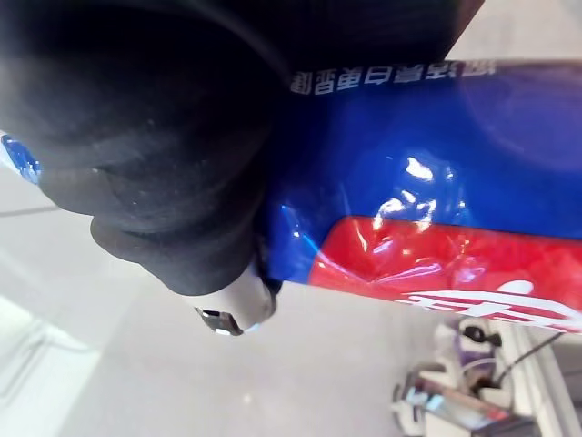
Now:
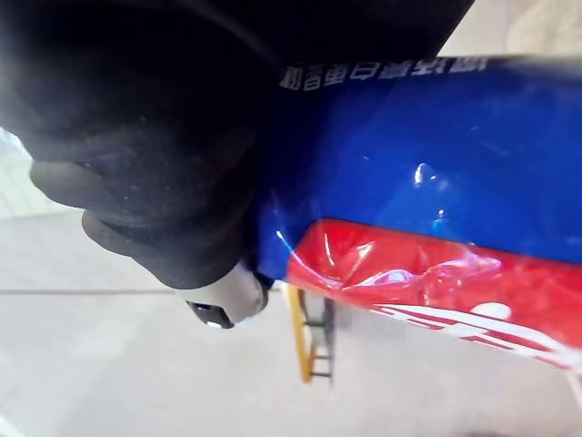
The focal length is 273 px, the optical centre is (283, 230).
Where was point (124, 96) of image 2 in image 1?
on the gripper
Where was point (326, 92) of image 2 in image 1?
moved
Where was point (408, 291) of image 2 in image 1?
moved
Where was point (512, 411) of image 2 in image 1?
hidden
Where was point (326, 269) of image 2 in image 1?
moved
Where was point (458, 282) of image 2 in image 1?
moved
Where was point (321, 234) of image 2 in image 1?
moved
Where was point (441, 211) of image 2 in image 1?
moved
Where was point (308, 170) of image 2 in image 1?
moved
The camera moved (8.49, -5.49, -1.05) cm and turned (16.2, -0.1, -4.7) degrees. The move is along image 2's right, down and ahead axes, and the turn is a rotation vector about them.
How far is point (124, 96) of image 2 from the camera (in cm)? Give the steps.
Match in image 1: it moves with the camera, so can't triangulate
Estimated depth ≈ 4.3 cm
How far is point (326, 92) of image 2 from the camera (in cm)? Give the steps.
Match in image 1: it moved, so can't triangulate
Estimated depth ≈ 7.1 cm
